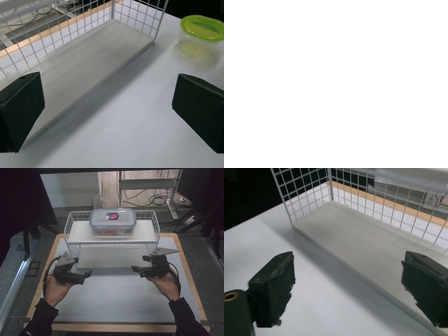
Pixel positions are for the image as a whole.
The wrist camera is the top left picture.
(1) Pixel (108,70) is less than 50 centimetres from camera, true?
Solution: yes
